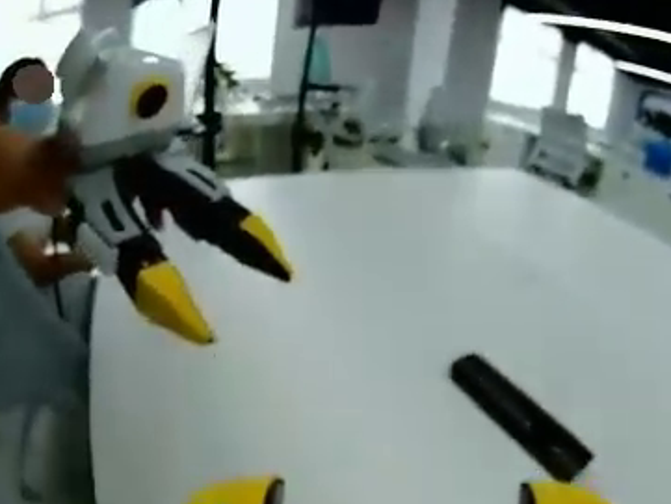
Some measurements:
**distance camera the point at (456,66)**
about 329.2 centimetres

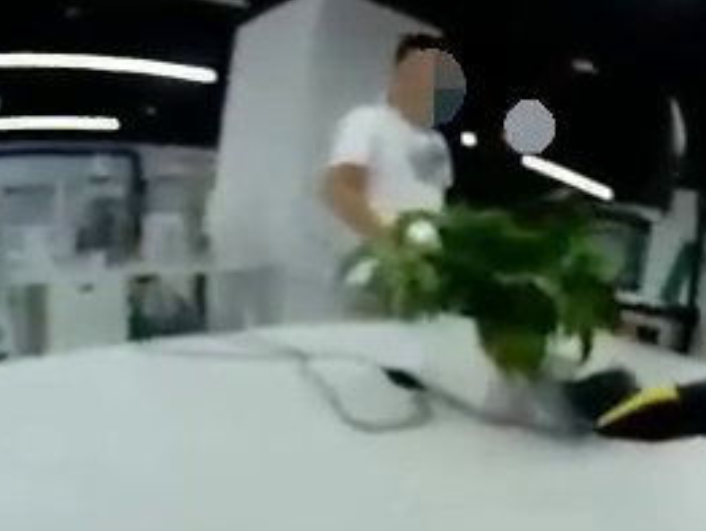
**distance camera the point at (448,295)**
about 73.7 centimetres

